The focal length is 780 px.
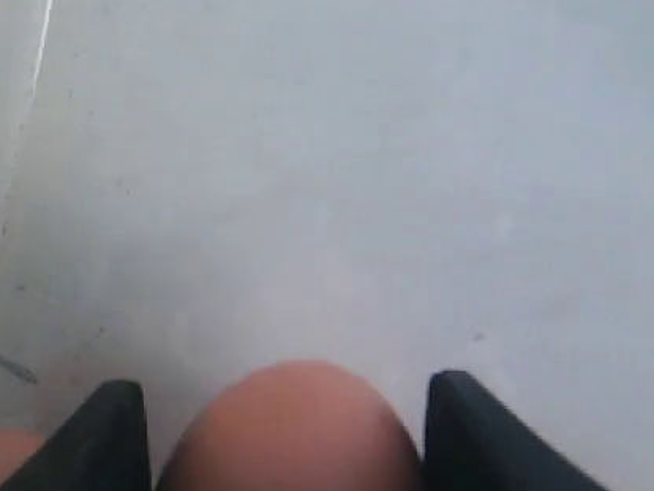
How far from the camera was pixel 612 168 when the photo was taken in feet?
0.48

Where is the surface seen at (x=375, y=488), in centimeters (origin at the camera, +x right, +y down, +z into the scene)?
(0.7, 3.5, 11.4)

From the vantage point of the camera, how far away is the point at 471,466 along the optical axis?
9.8 centimetres

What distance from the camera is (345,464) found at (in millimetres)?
114

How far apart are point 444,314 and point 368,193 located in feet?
0.09

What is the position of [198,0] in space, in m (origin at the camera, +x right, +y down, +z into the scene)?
(-0.023, -0.044, 0.139)

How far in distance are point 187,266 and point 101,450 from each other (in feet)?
0.21

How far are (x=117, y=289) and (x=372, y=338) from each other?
5.2cm

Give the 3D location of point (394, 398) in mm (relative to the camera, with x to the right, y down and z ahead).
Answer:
(13, 31, 159)

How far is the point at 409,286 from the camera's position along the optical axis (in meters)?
0.15

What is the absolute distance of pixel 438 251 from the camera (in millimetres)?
151

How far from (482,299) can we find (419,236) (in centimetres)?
1.8

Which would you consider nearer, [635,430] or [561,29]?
[561,29]

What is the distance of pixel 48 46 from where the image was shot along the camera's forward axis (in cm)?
14.1

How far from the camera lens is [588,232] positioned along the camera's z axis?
0.15 meters

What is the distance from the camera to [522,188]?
0.15 m

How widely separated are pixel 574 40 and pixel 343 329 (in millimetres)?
68

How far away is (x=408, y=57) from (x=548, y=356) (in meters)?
0.06

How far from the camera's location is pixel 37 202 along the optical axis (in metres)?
0.15

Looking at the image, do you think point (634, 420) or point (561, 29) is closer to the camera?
point (561, 29)
